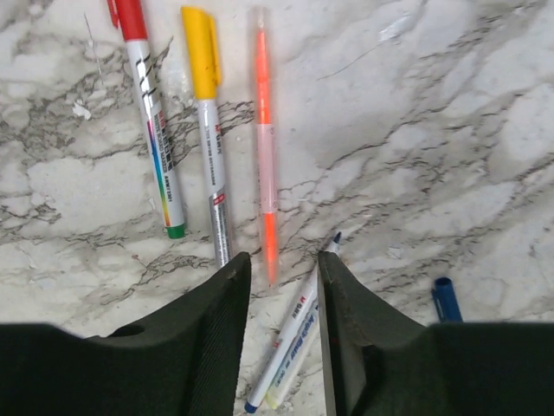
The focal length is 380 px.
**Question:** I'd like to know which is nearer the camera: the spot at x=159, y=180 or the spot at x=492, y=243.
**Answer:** The spot at x=159, y=180

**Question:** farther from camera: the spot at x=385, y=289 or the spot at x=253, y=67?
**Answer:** The spot at x=385, y=289

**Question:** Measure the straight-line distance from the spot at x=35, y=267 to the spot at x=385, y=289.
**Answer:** Approx. 20.7 cm

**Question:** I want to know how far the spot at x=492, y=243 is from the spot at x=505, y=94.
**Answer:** Approx. 9.4 cm

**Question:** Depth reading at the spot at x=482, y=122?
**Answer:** Approx. 21.4 cm

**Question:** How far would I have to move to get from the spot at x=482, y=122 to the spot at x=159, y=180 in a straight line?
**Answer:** Approx. 18.6 cm

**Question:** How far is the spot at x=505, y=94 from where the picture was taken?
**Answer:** Approx. 21.0 cm

